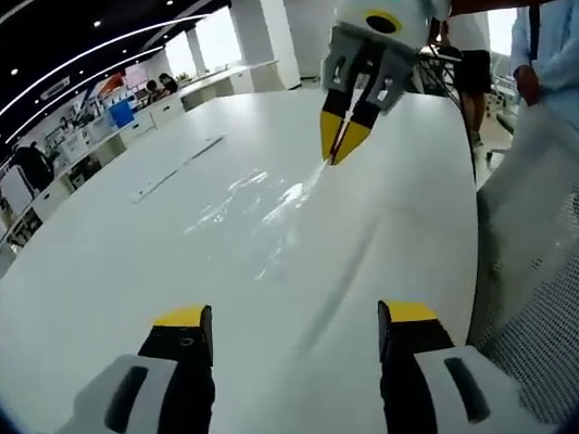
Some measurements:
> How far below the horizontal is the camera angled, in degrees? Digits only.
43
